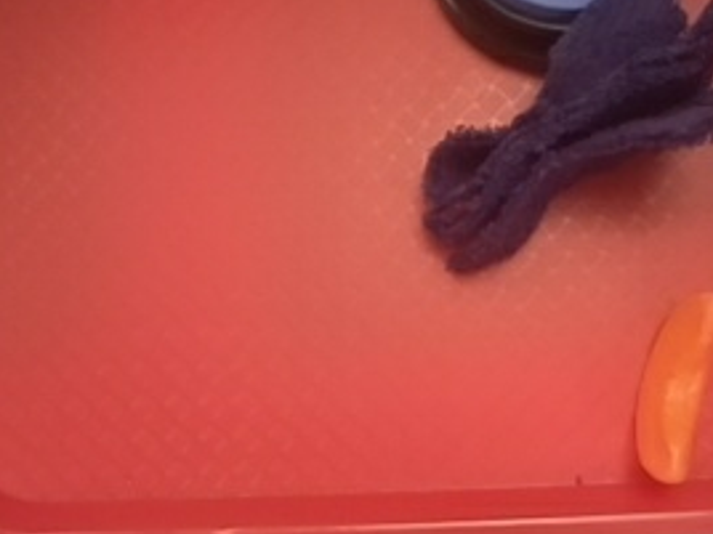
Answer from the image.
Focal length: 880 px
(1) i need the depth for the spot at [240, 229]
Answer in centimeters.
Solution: approximately 30.2 centimeters
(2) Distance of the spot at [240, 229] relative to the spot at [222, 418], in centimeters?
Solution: approximately 6.3 centimeters
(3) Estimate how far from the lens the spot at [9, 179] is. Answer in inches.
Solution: approximately 12.3 inches
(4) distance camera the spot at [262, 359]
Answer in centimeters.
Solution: approximately 29.5 centimeters
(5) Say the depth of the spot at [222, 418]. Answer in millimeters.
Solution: approximately 294 millimeters
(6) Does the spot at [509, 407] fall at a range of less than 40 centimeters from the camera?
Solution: yes
